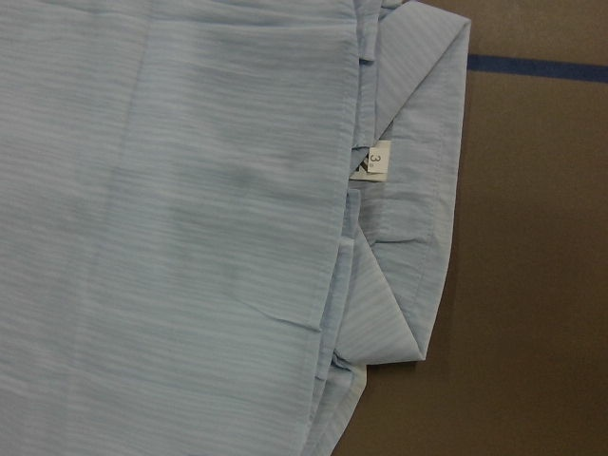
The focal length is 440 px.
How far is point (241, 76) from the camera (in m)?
0.283
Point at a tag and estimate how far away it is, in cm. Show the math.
Position in the image: (372, 170)
Edge pixels: (369, 180), (371, 147)
Span in pixels = √((371 - 369)² + (180 - 147)²) = 33 px
Real span ≈ 2.0 cm
Depth = focal length · real span / span in pixels = 440 · 2.0 / 33 = 26.7 cm
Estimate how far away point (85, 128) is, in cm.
29.4
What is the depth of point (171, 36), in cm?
29.1
